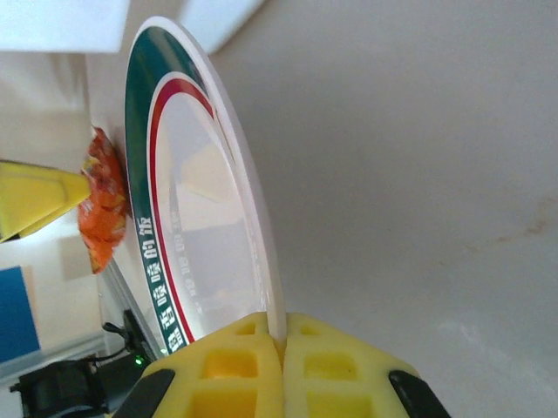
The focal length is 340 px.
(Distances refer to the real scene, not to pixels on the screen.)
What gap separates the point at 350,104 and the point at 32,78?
22.01 inches

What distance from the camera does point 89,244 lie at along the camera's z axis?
15.80 inches

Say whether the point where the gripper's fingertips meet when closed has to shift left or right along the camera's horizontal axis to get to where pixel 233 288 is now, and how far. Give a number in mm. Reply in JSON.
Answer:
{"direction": "left", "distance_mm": 23}

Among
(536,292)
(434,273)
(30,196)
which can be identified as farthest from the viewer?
(30,196)

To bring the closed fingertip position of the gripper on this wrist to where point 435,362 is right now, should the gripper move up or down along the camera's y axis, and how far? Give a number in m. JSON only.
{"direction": "down", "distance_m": 0.023}

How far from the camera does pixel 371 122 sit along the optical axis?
0.127 m

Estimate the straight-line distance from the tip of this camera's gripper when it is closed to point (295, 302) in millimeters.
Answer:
92

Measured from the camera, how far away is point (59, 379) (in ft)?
1.351

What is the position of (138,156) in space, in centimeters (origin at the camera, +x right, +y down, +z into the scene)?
(-8.2, -3.1, 20.2)

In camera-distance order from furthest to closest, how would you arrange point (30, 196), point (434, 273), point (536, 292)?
point (30, 196) > point (434, 273) > point (536, 292)

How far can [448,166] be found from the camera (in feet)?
0.358

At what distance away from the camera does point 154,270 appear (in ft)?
0.714

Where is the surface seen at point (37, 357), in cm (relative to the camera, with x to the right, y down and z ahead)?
(-50.1, 31.1, 70.9)

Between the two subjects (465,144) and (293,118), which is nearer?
(465,144)

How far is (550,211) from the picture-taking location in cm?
9.0

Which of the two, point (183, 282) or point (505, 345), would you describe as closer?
point (505, 345)

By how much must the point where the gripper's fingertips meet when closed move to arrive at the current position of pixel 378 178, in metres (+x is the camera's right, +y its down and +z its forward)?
(0.037, -0.045, 0.035)

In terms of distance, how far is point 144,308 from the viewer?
470 millimetres

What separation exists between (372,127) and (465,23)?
0.042 metres

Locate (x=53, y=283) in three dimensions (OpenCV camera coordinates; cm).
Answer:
(-44.8, 14.9, 68.0)

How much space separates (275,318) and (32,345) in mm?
861

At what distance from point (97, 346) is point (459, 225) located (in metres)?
0.831

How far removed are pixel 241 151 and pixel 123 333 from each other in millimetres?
539

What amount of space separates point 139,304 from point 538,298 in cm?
48.8

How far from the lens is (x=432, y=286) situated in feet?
0.393

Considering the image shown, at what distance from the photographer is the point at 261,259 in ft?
0.244
